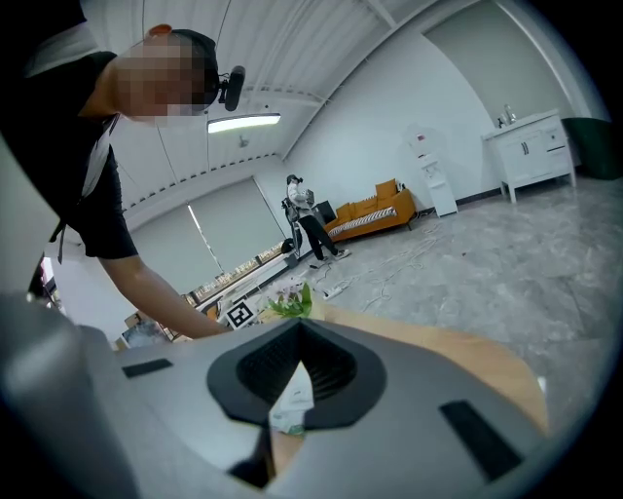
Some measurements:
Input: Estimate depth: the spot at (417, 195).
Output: 1956 mm
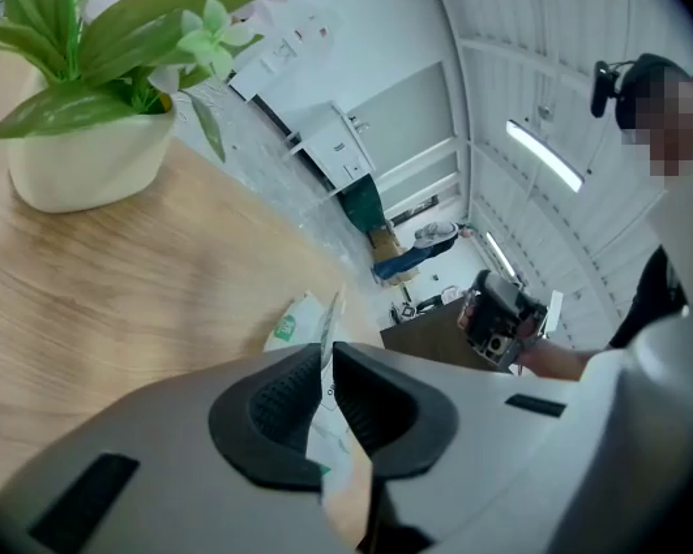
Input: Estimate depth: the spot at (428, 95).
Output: 2153 mm
